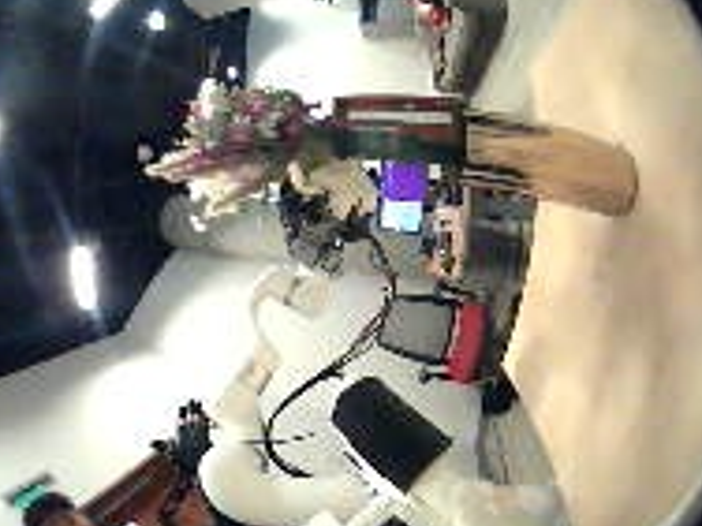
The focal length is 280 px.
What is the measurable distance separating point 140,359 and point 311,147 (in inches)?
86.91

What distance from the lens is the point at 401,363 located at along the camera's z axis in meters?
2.218

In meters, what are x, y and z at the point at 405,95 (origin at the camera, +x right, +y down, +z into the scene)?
(0.905, -2.330, 3.815)

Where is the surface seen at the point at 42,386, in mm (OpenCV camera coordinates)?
(-2060, 918, 1076)

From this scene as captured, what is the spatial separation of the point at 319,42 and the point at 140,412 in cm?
500.1

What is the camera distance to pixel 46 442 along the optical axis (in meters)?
0.765

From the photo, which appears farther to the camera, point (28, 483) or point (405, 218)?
point (405, 218)

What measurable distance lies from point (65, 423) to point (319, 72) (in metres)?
4.937

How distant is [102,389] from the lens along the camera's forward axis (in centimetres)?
131.0

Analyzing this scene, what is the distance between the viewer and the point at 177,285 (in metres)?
2.485

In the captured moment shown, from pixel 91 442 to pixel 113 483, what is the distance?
1.188 feet

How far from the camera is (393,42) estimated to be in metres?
3.648

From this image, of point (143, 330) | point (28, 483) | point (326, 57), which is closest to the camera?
point (28, 483)

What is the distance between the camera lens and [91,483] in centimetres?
73.6

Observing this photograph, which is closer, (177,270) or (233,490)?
(233,490)

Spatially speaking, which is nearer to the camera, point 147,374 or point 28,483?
point 28,483

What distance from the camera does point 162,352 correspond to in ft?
5.997

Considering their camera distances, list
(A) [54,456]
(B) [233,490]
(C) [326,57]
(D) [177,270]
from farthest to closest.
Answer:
(C) [326,57] > (D) [177,270] > (A) [54,456] > (B) [233,490]

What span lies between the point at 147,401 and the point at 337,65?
4.656m

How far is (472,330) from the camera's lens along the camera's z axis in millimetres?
1811

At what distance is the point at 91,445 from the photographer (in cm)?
91.4

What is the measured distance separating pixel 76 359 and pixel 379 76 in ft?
16.184

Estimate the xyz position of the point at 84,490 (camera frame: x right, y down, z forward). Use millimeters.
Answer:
(-1142, 1142, 680)
